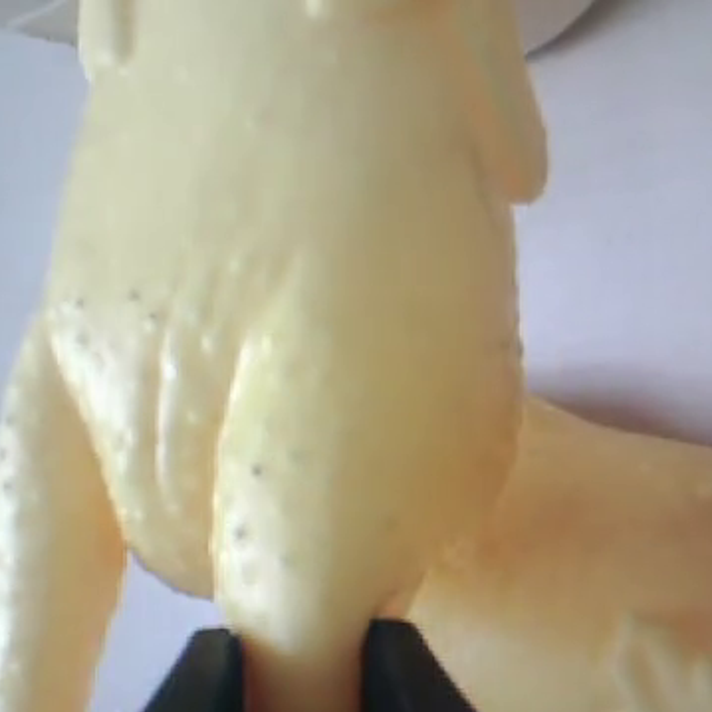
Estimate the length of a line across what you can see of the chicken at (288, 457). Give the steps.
Physical size ≈ 7.5 cm
Opposite edges: (5, 400), (495, 499)
Size in pixels = √((495 − 5)² + (499 − 400)²) = 500 px
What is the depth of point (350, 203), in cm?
12.0
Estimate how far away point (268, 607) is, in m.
0.11
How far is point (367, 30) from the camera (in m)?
0.12
